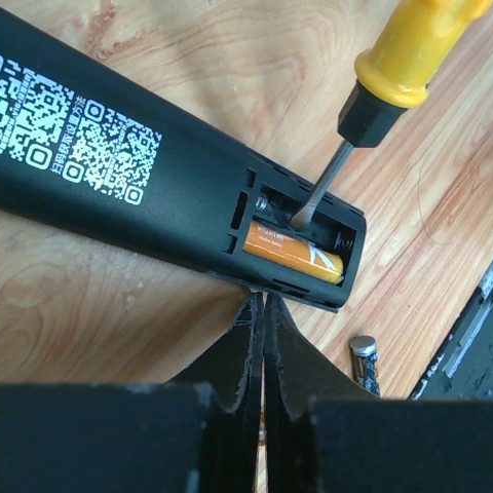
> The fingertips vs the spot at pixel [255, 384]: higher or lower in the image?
higher
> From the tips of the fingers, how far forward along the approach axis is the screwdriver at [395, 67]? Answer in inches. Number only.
0.4
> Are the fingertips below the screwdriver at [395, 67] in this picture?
yes
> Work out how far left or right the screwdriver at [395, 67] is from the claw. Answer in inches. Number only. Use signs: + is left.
-1.2
